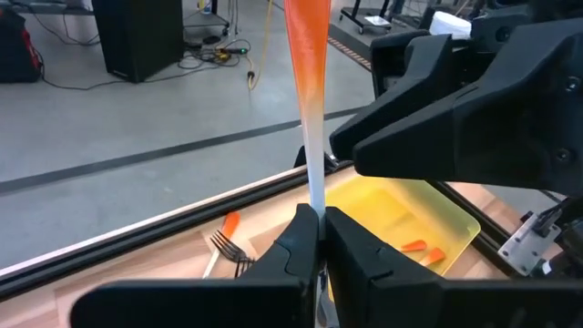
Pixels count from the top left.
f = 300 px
Input: Quick one: depth of the red-handled fork @ (223, 241)?
Output: 16.4 in
Input: How far is the point at (140, 20) from the point at (396, 164)?
Output: 93.4 in
Input: Out of the point at (154, 164) and the point at (100, 297), which one is the farther away?
Output: the point at (154, 164)
